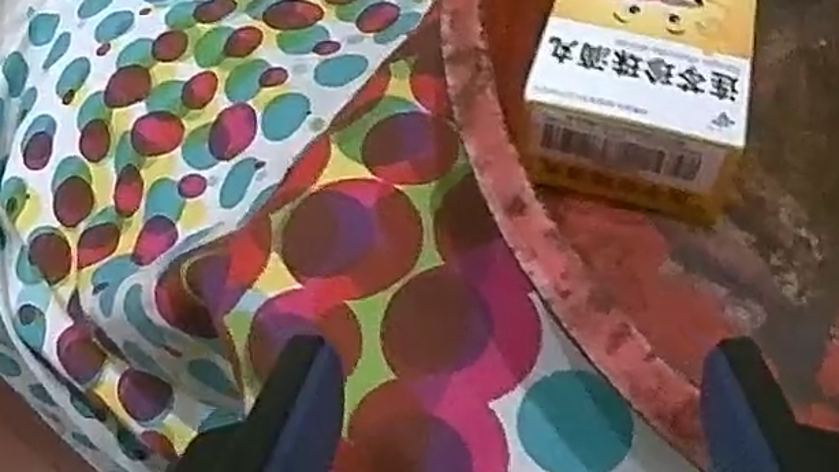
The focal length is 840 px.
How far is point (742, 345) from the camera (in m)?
0.115
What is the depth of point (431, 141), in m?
0.214
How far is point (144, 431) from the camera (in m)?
0.310
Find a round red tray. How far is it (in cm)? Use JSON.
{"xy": [802, 211], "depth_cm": 20.4}
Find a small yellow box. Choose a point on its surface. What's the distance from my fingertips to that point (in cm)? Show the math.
Where the fingertips would meet: pixel (518, 347), depth ≈ 13.1 cm
Small yellow box: pixel (642, 63), depth ≈ 19.3 cm
Forward = object depth − fingertip depth = 19.3 − 13.1 = 6.2 cm
Right of the fingertips ≈ 2.9 cm
Down from the fingertips ≈ -5.0 cm
Distance = √(forward² + right² + down²) = √(6.2² + 2.9² + (-5.0)²) = 8.5 cm
